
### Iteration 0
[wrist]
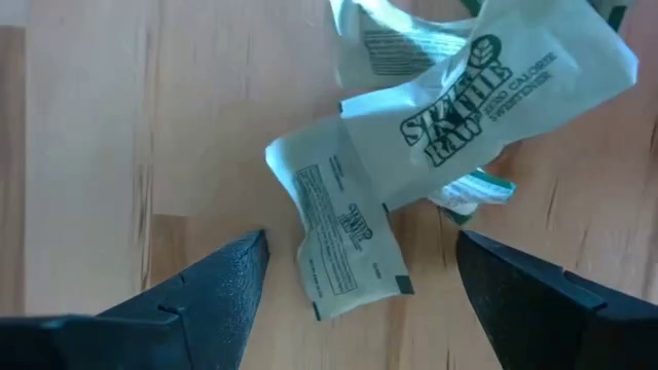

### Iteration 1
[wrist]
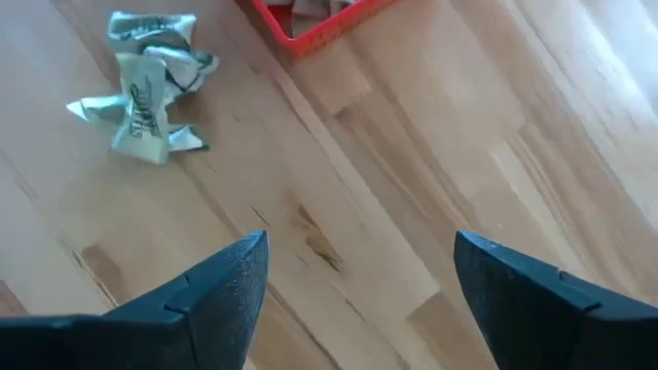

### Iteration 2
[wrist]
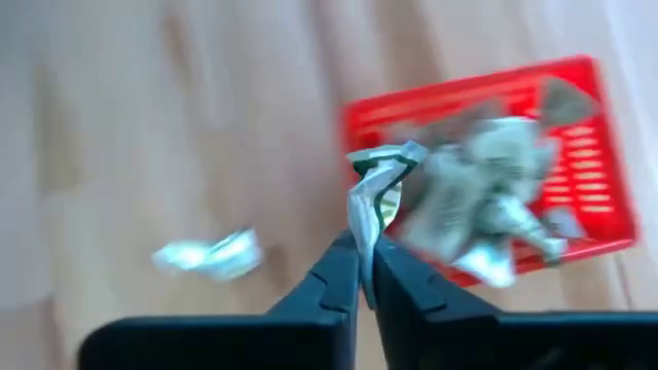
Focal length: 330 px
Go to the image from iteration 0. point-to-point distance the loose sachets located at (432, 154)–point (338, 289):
54 millimetres
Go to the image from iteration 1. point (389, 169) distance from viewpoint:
236 millimetres
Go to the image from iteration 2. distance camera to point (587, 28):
252 millimetres
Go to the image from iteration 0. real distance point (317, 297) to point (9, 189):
109 millimetres
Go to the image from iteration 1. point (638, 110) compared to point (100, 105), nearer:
Point (100, 105)
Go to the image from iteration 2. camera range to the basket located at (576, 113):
202 millimetres
